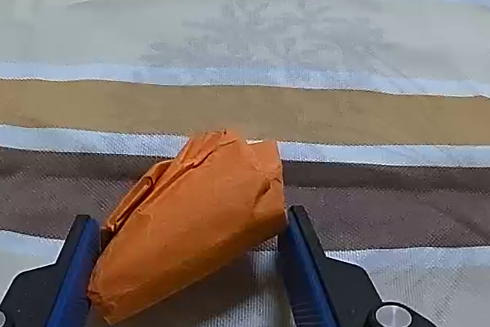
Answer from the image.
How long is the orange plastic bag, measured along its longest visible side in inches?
2.0
